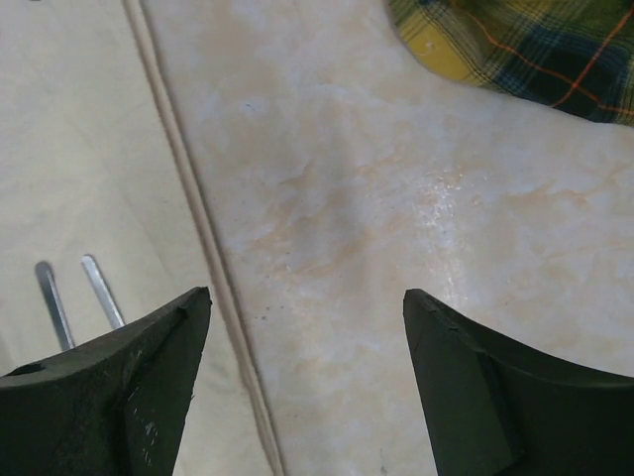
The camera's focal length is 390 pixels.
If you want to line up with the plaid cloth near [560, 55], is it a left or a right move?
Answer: Relative to my fingers, the plaid cloth near [560, 55] is on my right.
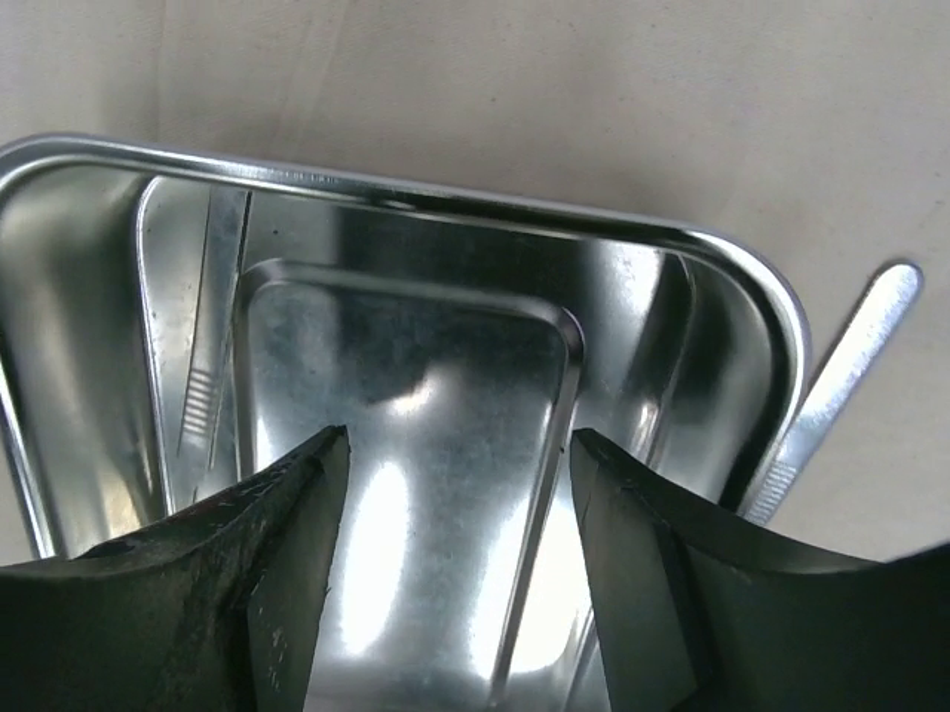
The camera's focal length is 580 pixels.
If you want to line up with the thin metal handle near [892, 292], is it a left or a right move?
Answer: Relative to my fingers, the thin metal handle near [892, 292] is on my right.
